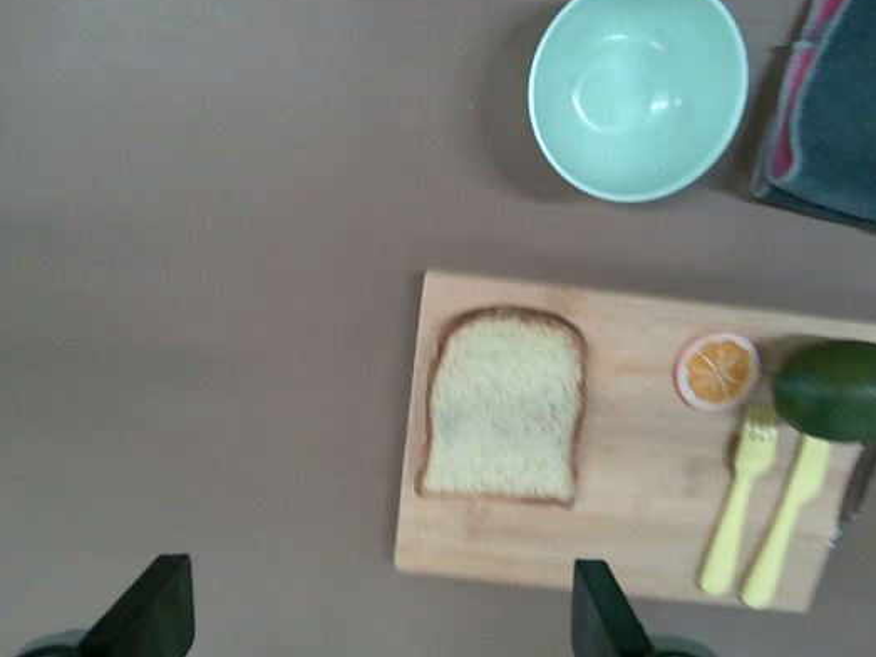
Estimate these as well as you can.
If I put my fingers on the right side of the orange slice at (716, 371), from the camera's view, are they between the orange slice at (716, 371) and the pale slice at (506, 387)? No.
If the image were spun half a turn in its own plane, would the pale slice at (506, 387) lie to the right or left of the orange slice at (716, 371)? Right.
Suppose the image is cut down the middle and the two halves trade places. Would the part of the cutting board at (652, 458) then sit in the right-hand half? No.
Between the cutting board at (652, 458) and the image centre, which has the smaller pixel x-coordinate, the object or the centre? The centre.
